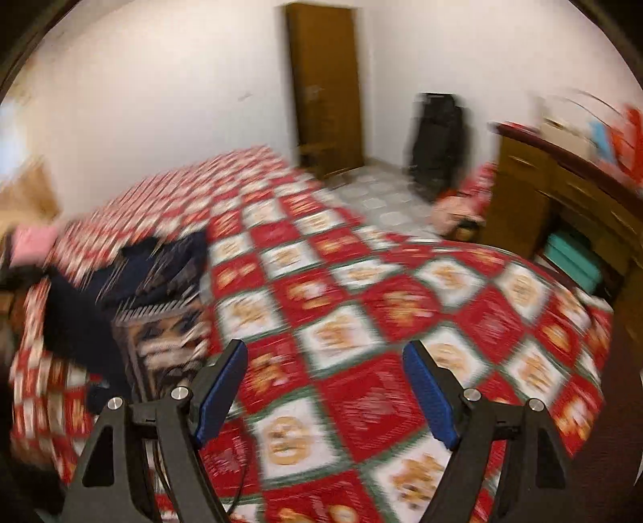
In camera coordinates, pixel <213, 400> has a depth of 0.07 m.
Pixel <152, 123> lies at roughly 1.49 m from the camera.
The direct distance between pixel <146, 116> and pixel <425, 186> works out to 2.54 m.
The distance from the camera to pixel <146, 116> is 1.43 m.
